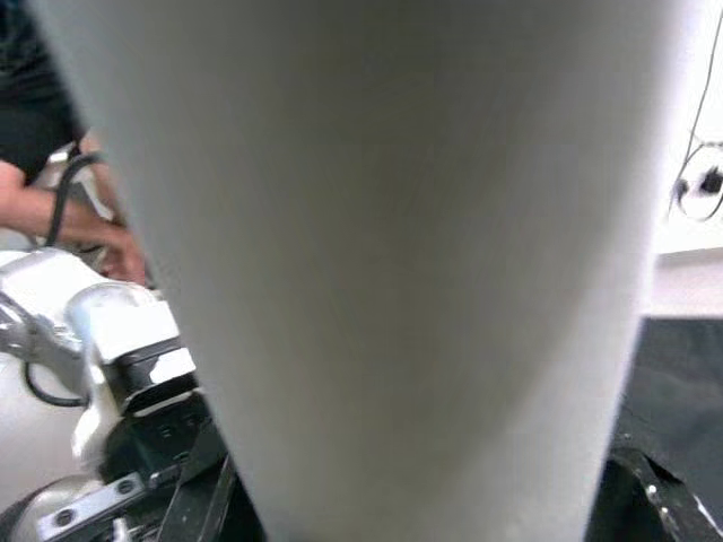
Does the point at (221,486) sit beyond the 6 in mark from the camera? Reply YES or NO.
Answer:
NO.
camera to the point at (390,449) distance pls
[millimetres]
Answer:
~56 mm.
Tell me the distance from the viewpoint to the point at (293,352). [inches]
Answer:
~2.1 in.
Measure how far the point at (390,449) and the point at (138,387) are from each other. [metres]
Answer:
~0.154 m.
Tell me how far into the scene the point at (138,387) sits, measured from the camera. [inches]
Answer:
~7.0 in.
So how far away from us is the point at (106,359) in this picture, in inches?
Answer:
~7.8 in.
